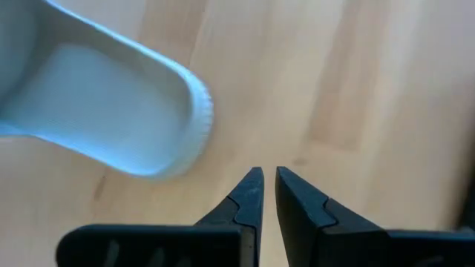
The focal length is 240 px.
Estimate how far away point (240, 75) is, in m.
0.166
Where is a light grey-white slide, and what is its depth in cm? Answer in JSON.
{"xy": [98, 96], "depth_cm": 18.2}
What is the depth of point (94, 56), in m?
0.184
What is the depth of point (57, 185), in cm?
19.2
